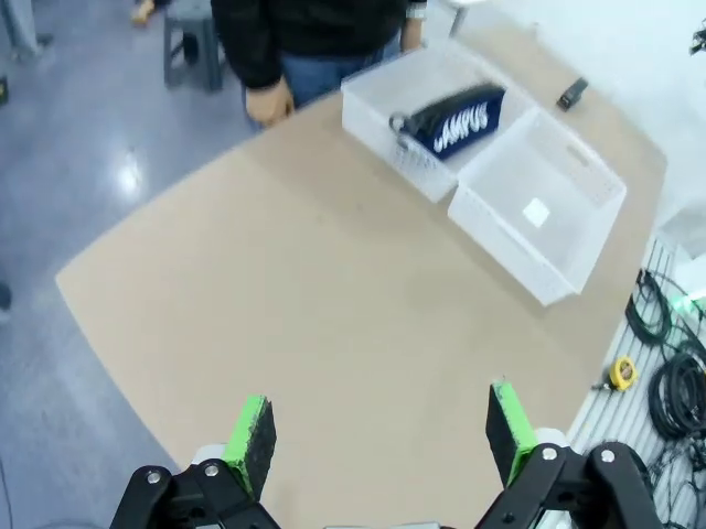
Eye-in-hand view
Given the baskets at column 496, row 248 and the point at column 21, row 408, return the one closer to the camera. Answer: I'd say the baskets at column 496, row 248.
Given the point at column 338, row 461 and the point at column 613, row 359, return the one closer to the camera. Answer: I'd say the point at column 338, row 461.
Given the point at column 249, row 473 and the point at column 228, row 95, return the one closer to the camera. Answer: I'd say the point at column 249, row 473.
